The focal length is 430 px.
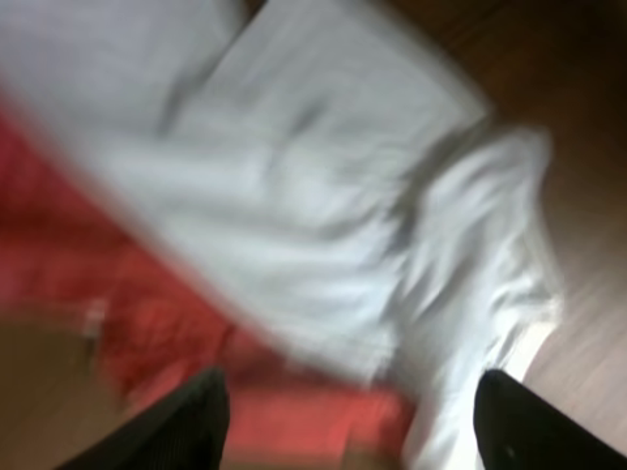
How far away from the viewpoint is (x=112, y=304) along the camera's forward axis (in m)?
0.313

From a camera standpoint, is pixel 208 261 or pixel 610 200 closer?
pixel 208 261

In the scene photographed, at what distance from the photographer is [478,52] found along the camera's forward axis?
325 mm

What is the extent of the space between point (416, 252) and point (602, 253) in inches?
6.56

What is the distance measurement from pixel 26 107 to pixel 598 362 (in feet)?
1.594

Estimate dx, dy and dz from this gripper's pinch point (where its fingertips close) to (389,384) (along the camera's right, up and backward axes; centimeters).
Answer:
(5.1, -8.1, -23.0)

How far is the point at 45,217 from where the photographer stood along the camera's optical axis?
0.306 meters

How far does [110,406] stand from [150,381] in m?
0.034

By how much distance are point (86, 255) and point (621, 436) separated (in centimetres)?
45.7

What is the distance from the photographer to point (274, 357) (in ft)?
1.031

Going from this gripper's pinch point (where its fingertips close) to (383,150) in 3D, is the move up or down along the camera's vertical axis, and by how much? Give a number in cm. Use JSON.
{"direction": "up", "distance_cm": 9.9}

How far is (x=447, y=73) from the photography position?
32.5 cm

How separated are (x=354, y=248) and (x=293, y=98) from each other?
0.397 ft

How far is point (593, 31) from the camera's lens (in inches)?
12.95

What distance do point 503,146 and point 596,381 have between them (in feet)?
0.718

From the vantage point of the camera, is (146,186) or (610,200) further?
(610,200)

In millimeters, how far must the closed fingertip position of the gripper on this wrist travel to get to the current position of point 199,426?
33

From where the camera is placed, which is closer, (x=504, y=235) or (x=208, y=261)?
(x=208, y=261)

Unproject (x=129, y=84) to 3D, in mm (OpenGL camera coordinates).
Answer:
(-128, 106, -309)

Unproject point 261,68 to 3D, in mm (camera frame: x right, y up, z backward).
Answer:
(-37, 123, -316)

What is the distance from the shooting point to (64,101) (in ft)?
1.014

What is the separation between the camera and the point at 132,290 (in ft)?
1.010

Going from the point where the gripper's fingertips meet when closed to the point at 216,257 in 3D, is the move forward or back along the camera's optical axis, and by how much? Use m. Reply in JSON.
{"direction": "forward", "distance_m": 0.204}

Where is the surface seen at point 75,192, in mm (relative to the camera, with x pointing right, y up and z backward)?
(-164, 30, -308)

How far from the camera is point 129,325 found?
0.318 metres
